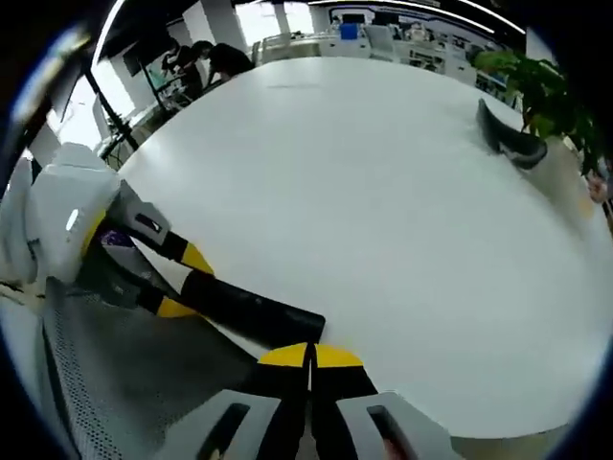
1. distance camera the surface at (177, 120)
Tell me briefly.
21.7 inches, roughly.
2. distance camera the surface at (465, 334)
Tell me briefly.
5.1 inches, roughly.
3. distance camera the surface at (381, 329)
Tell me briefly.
5.9 inches, roughly.
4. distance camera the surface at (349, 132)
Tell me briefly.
11.2 inches, roughly.
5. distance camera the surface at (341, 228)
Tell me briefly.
7.9 inches, roughly.
